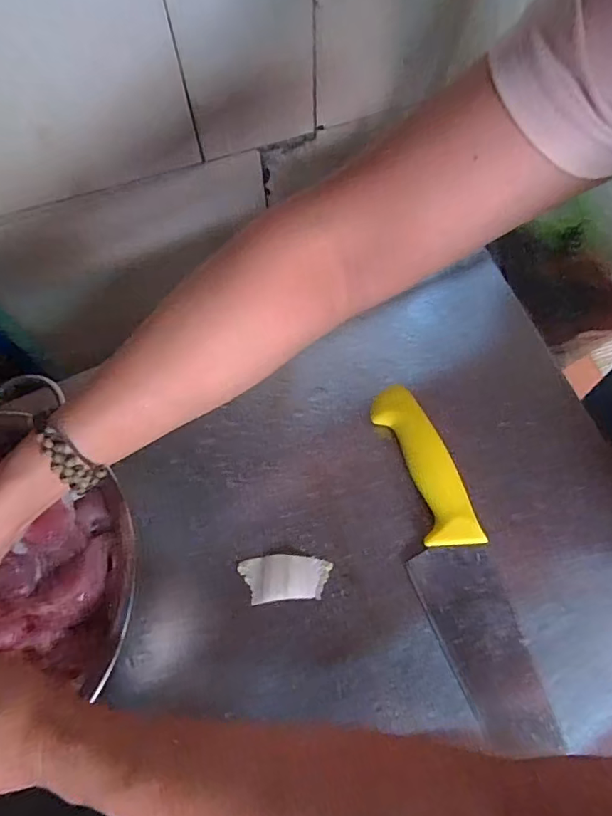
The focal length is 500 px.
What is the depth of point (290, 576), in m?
0.369
